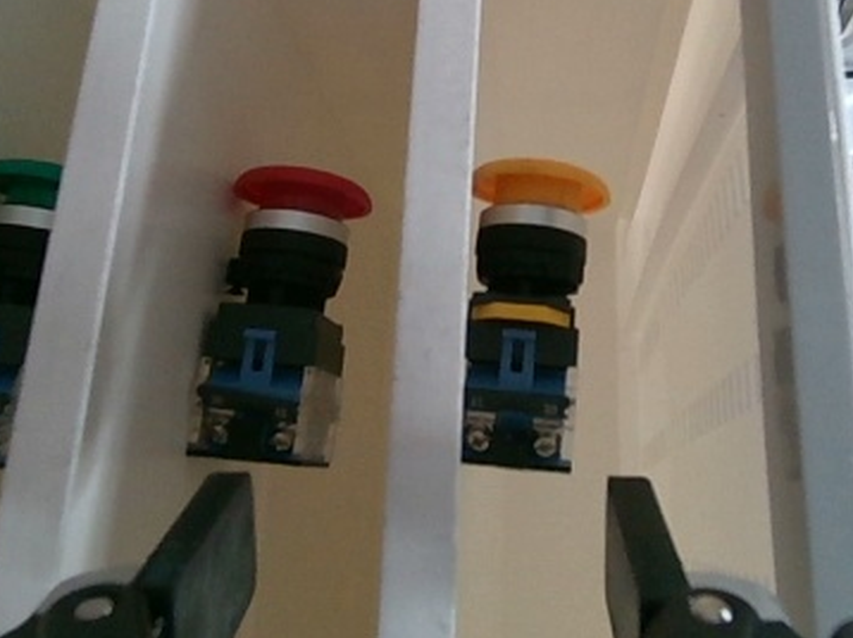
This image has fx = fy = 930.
to point at the red-capped button seen at (275, 189) how must the gripper move in left right and up down
Answer in a sentence.
Shift it 4.6 centimeters to the left and 5.8 centimeters up.
In gripper-forward terms, how far away is the red-capped button seen at (275, 189) from the tips? Tell me briefly.
Something like 8.9 centimeters.
